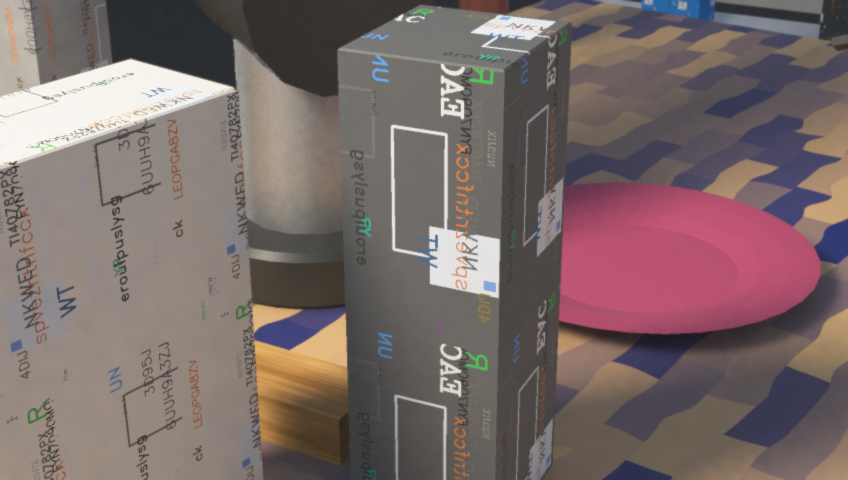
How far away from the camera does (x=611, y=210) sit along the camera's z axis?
0.849m

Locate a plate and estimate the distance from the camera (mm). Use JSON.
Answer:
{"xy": [676, 260], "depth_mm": 791}

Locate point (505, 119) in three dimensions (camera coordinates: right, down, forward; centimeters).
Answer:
(2.9, -4.3, 46.7)

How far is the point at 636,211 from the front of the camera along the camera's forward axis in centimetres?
84.8

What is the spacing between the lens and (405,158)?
19.23 inches

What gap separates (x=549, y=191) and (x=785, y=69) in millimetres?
697

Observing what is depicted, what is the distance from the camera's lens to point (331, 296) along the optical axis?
73.7cm

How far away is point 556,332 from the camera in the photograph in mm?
570

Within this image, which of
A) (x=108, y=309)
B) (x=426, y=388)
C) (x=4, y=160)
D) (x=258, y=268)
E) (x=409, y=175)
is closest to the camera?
(x=4, y=160)

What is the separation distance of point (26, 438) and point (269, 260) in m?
0.293

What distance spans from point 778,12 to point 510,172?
3.651m

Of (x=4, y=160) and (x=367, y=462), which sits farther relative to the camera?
(x=367, y=462)

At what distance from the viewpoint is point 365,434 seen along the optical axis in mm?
548

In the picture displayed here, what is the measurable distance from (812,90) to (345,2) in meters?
0.556

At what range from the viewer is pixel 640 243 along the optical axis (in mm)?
814

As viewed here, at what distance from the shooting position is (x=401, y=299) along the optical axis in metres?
0.514

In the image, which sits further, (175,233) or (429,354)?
(429,354)

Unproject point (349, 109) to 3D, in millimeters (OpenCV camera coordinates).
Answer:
(-28, -49, 491)
